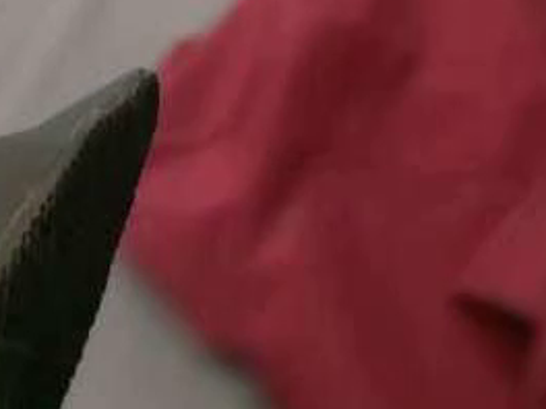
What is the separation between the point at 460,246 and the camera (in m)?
0.26

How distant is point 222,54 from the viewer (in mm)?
328

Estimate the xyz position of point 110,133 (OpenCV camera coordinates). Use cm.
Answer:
(-2.5, -0.9, 11.1)

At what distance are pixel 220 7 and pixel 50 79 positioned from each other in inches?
3.86

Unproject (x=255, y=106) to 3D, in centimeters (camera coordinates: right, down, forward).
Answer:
(-0.7, -3.2, 29.6)

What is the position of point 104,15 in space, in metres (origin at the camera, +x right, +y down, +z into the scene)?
(-0.096, -0.082, 0.395)

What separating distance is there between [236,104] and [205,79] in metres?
0.03

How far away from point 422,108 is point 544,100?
0.05 m

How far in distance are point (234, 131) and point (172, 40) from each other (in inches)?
4.00

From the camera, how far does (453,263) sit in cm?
25.5

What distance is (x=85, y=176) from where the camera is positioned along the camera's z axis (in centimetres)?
10.4

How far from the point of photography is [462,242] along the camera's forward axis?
0.849 ft

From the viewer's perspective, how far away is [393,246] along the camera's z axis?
26.0cm

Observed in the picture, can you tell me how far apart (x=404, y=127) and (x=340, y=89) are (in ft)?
0.10

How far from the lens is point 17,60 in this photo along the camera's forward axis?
0.37 metres

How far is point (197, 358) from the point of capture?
0.27m

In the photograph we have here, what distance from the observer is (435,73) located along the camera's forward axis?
29.9 centimetres
